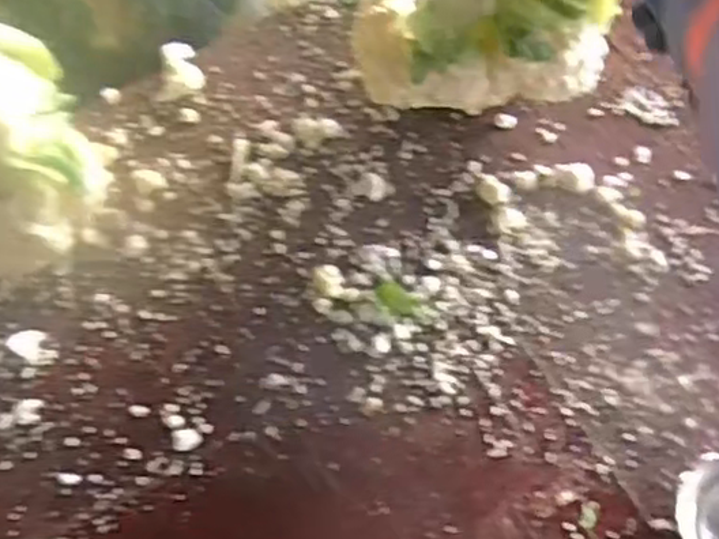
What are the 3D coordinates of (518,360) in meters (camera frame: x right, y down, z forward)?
(0.087, 0.049, 0.488)

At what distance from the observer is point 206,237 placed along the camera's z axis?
543 millimetres

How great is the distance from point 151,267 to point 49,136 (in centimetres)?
9.2

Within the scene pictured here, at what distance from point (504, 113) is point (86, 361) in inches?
11.36

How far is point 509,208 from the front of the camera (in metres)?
0.53

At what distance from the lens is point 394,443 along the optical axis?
47.4 cm

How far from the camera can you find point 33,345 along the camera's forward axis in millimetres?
525

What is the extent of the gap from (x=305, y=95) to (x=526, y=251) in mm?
183

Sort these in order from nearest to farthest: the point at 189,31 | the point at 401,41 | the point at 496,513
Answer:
the point at 496,513 → the point at 401,41 → the point at 189,31

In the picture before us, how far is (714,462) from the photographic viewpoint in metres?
0.44

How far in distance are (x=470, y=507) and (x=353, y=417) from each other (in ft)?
0.25

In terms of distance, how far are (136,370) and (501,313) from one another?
0.20 meters

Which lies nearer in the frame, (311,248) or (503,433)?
(503,433)

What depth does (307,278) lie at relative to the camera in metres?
0.53

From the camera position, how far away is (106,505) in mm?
478

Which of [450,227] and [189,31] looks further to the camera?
[189,31]

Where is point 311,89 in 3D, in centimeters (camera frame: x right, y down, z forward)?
(-3.1, -11.9, 59.4)

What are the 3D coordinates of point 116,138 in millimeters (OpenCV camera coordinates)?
(-153, -84, 586)

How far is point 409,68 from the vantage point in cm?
51.5

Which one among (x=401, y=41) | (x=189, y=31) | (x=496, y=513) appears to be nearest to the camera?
(x=496, y=513)

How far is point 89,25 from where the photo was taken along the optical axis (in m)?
0.76

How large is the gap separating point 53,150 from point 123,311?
0.10 m

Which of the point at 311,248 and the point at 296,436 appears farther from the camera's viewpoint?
the point at 311,248
